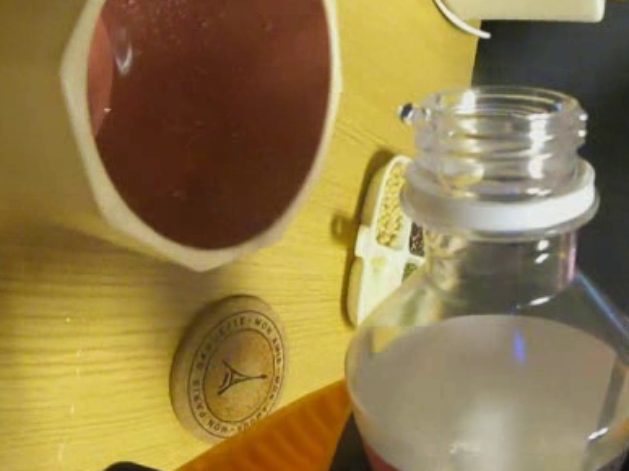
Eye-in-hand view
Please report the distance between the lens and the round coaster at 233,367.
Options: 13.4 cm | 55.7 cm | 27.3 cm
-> 27.3 cm
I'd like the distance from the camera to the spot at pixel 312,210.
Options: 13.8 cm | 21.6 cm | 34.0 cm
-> 34.0 cm
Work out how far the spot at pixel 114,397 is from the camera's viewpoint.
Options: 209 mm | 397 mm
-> 209 mm
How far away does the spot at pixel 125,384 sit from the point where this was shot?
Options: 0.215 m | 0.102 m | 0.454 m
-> 0.215 m
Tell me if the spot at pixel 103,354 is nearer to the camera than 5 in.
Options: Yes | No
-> No
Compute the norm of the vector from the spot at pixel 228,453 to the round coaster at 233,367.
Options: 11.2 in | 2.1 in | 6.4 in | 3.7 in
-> 6.4 in
